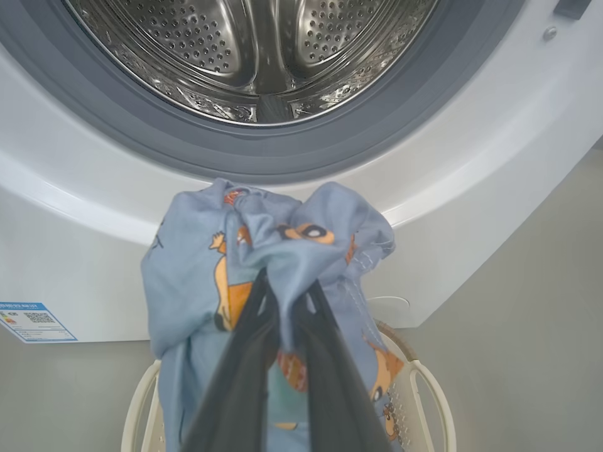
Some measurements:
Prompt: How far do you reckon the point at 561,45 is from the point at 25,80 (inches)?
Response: 14.0

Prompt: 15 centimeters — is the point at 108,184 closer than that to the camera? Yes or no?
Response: No.

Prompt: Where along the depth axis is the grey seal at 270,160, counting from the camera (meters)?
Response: 0.250

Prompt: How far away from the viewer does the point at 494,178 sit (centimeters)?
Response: 28.5

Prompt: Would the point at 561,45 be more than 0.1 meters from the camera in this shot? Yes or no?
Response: Yes.

